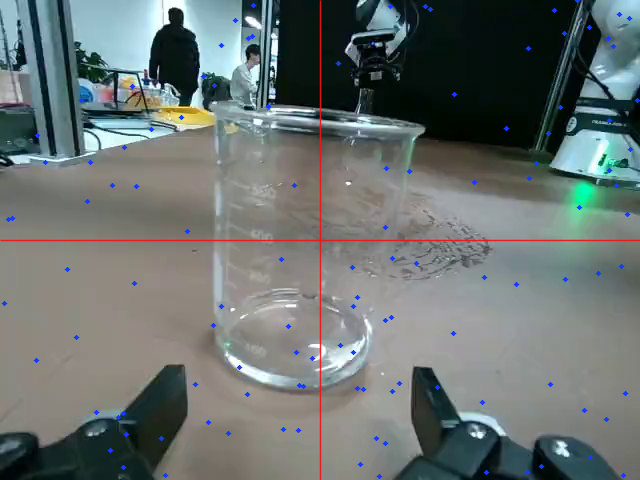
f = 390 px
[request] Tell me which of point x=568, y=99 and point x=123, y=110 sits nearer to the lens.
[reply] point x=123, y=110
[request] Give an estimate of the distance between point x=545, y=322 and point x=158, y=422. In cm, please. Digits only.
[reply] 25
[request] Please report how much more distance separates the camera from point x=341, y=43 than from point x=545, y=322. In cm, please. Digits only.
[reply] 124
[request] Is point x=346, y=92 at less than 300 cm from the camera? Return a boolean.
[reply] True
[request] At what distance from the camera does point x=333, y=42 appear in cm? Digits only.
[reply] 150
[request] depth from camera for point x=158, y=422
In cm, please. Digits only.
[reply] 12
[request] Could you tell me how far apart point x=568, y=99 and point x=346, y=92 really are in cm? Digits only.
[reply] 86
